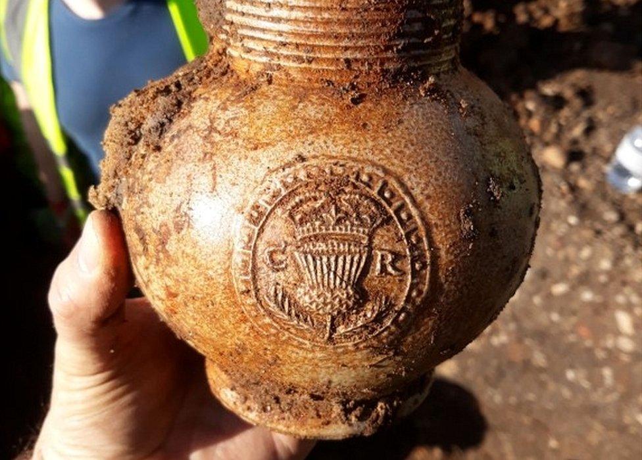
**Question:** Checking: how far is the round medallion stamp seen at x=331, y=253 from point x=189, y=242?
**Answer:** 4.2 cm

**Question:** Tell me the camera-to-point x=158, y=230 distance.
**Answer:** 32.6 cm

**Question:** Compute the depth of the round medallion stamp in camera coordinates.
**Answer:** 30.7 cm

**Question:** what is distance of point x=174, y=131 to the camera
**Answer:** 32.9 cm

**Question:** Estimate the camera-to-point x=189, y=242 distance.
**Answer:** 32.0 cm

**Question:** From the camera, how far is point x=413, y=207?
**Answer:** 31.0 cm

